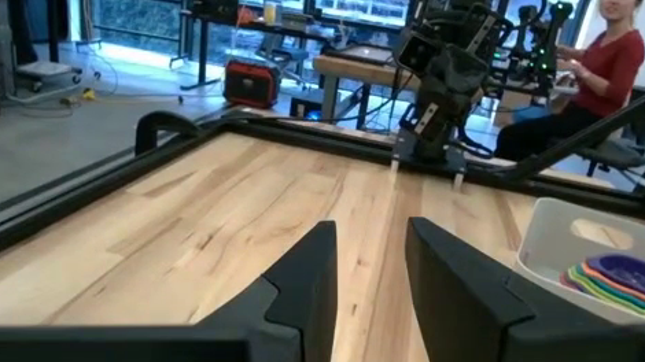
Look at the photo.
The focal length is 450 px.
Has point (70, 99) got more than 300 in of space between it and the camera? Yes or no?
No.
Depth estimate for point (81, 124), please. In inches, please.
115.3 in.
Quick check: how far is point (461, 303) from point (493, 37) (inches)?
21.4 in.
Let me know the depth of point (461, 303). In inches, please.
2.8 in.
From the camera, how far is point (25, 22) (inches)?
129.8 in.
Point (493, 37) or point (428, 143), which one's closer?
Point (493, 37).
Tell me the distance between point (25, 22) and point (428, 143). In inches, please.
146.3 in.
How far off is point (81, 124) from point (70, 99) (inches)?
19.6 in.
